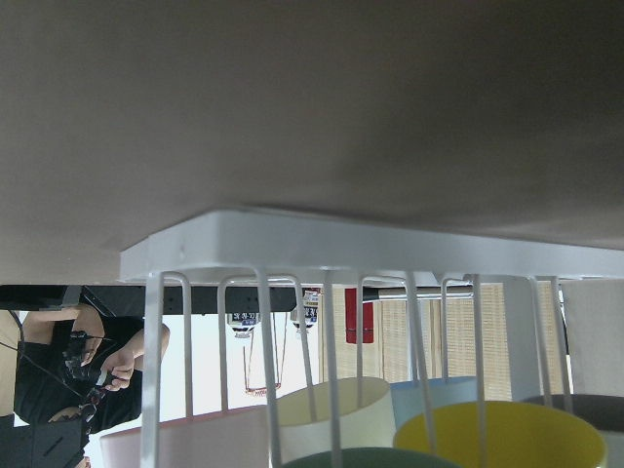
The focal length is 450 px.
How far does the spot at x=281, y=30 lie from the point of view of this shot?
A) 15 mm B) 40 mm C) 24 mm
B
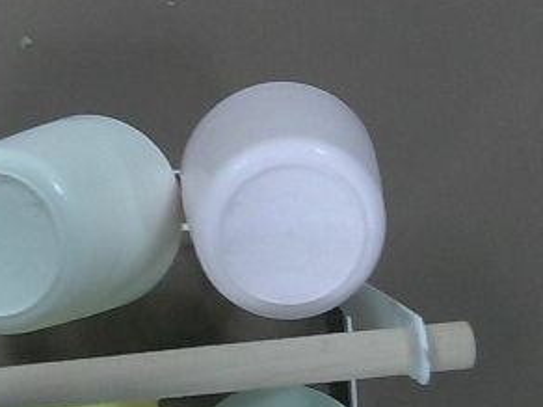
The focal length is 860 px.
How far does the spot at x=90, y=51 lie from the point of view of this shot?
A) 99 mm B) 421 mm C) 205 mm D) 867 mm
B
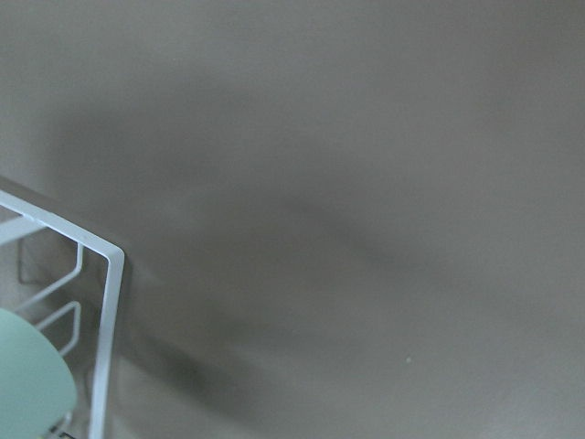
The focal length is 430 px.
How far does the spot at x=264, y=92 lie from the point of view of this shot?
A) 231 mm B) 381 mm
A
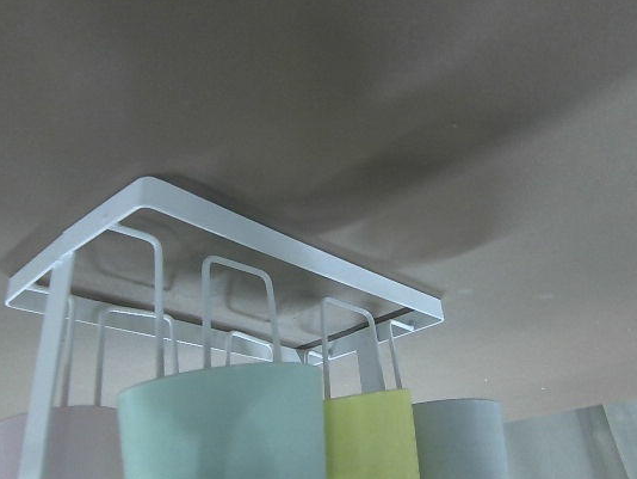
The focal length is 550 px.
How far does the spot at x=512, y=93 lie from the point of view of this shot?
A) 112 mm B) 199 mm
B
